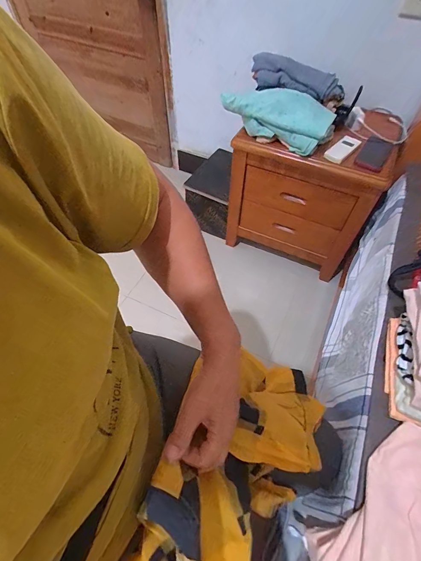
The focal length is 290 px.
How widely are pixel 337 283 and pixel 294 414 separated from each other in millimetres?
853

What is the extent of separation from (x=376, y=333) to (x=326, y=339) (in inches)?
8.37

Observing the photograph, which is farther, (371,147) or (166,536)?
(371,147)

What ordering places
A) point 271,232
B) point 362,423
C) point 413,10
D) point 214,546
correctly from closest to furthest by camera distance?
point 214,546 → point 362,423 → point 413,10 → point 271,232

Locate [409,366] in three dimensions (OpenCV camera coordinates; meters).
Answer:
(0.318, 0.137, 0.464)

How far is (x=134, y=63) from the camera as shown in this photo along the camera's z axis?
1.383 meters

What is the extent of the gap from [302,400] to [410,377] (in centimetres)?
16.2

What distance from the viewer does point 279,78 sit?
948 millimetres

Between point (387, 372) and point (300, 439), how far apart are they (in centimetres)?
20.2

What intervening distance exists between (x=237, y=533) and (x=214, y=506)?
3.6 centimetres

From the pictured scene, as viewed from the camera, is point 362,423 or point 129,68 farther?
point 129,68

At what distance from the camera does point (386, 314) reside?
0.591 metres

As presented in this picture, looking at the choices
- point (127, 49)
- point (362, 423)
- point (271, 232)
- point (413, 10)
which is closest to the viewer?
point (362, 423)

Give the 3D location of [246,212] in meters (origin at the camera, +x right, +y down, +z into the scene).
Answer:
(0.142, -0.271, 1.157)

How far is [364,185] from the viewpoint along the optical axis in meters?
0.842

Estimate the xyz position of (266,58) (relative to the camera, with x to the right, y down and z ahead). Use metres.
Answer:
(0.186, -0.735, 0.962)

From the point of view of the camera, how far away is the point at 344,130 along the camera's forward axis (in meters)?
0.936

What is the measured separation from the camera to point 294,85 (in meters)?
0.914

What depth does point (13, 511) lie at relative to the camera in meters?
0.149

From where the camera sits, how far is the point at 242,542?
12.58 inches

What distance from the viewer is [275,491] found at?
43.2cm

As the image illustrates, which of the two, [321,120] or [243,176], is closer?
[321,120]

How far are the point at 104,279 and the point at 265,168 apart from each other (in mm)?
860
